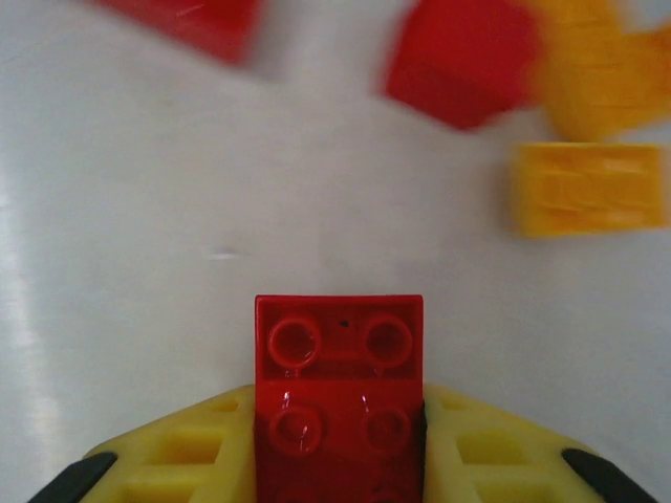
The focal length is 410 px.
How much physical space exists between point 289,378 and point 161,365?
6.8 cm

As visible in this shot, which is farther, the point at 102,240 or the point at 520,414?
the point at 520,414

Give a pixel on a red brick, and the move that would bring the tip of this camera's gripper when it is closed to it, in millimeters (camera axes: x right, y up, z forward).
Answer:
(338, 367), offset (0, 14, -16)

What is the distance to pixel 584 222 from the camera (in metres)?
0.141

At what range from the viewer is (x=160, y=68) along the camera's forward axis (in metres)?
0.127

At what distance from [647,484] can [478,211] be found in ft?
0.454

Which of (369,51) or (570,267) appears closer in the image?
(369,51)

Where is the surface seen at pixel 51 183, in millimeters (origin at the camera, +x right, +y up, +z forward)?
(-81, 20, 119)

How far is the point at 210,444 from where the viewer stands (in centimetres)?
7.0

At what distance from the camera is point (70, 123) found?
0.394 feet

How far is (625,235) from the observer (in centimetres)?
17.3

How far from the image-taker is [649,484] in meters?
0.173

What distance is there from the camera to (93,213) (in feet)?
0.398

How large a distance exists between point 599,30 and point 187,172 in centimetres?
15.2

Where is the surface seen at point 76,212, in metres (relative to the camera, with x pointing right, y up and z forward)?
(-0.075, 0.012, 0.120)

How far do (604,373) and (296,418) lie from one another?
153 millimetres

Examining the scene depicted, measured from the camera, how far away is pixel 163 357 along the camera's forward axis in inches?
4.93

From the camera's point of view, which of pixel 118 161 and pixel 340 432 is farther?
pixel 118 161
